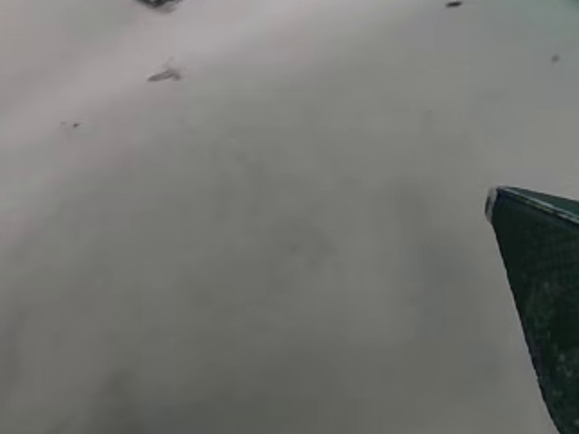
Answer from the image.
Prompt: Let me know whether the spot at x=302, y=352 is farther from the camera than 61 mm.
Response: yes

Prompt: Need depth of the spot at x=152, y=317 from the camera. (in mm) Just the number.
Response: 127

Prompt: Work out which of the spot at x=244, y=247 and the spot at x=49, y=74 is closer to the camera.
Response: spot at x=244, y=247

